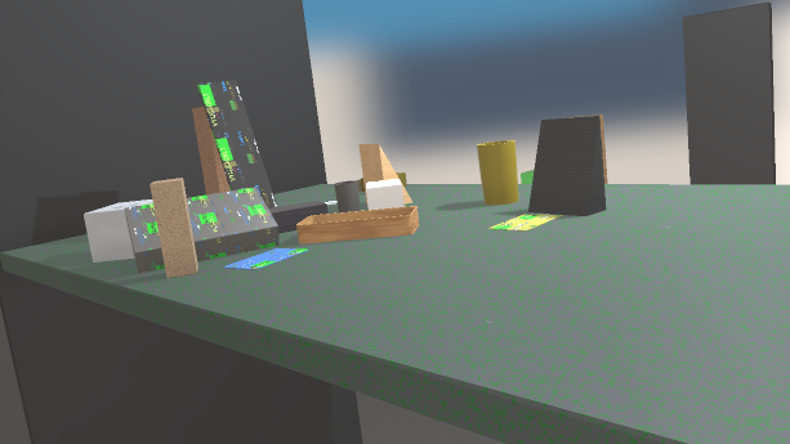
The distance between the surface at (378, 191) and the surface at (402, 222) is 5 inches.
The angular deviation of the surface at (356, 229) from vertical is 0 degrees.
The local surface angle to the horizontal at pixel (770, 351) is 0 degrees.
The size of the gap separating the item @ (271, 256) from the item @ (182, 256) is 1 inch.
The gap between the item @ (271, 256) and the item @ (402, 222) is 1 inch.
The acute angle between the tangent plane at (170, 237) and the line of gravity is 0 degrees.
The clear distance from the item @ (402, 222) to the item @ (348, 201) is 5 inches.
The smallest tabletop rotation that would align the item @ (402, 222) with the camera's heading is 80 degrees.
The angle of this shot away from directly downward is 80 degrees.
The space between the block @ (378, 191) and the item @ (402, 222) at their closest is 2 inches.
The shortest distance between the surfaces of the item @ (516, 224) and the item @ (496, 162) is 4 inches.
